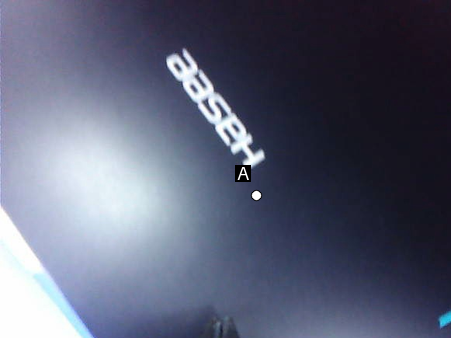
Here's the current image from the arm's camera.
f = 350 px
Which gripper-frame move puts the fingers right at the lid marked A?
0.009 m right, 0.014 m up and 0.042 m forward in the hand's frame.
